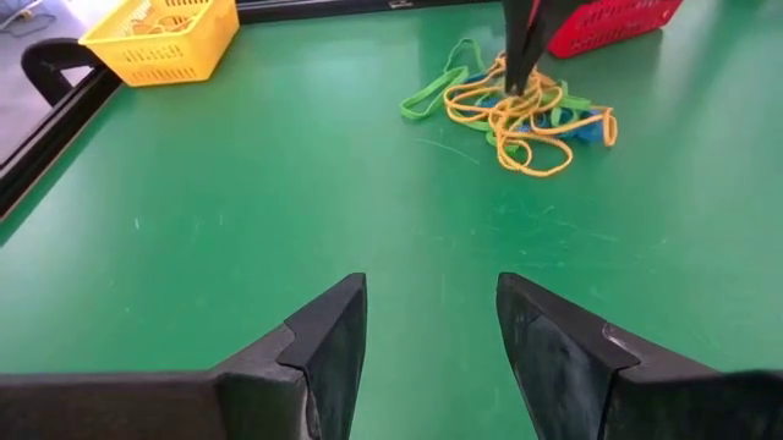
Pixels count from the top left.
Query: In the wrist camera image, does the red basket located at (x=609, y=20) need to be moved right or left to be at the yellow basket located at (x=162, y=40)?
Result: left
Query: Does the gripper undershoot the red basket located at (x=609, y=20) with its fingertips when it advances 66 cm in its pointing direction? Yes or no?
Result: no
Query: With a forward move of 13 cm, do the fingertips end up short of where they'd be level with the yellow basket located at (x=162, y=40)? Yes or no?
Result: yes
